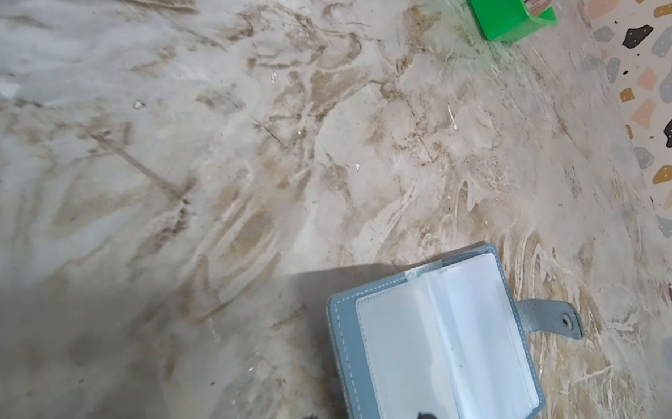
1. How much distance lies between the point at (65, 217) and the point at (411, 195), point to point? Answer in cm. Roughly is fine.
16
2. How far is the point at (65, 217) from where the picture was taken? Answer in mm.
127
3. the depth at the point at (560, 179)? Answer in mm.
361
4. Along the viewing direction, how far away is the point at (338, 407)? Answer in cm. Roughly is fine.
16
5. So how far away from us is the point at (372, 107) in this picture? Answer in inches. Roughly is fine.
9
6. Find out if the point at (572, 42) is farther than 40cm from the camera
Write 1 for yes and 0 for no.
1
